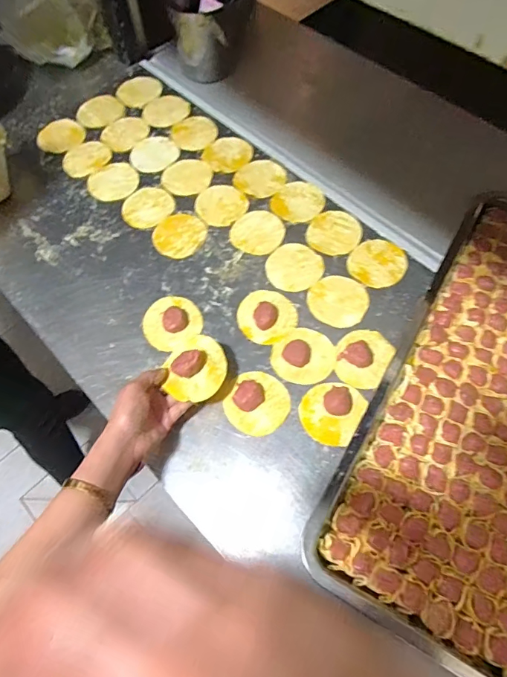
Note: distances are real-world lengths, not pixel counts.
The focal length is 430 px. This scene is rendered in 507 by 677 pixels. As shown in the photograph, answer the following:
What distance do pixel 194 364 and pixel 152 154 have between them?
44.4 cm

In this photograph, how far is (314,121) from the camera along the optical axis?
837 mm

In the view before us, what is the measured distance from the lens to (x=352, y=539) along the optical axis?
457mm

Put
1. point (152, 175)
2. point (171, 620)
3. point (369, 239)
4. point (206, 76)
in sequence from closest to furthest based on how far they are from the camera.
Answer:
1. point (171, 620)
2. point (369, 239)
3. point (152, 175)
4. point (206, 76)

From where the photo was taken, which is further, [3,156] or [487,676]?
[3,156]

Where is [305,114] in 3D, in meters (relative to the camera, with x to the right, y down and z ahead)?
(0.100, -0.434, 0.836)

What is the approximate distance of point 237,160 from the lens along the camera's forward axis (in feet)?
2.444

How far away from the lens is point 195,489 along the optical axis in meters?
0.520

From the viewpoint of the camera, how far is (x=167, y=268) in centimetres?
65.4

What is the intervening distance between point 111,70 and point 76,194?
320 mm

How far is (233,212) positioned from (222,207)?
0.069 feet

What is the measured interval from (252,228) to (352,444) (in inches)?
14.53

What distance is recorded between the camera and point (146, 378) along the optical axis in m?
0.496

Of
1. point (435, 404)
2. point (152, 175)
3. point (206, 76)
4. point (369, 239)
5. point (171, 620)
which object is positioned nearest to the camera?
point (171, 620)

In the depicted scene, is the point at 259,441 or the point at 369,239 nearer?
the point at 259,441

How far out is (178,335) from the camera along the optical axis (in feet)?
1.959

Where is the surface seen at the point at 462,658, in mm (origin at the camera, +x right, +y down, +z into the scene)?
(200, 306, 411)

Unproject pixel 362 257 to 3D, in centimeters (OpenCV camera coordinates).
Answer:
(16.5, -12.3, 65.2)

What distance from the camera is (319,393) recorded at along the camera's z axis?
1.831 ft

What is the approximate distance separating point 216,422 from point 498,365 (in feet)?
1.178

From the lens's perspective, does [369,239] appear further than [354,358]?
Yes

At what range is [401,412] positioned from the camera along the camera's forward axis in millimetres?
517

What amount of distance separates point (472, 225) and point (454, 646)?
518 mm
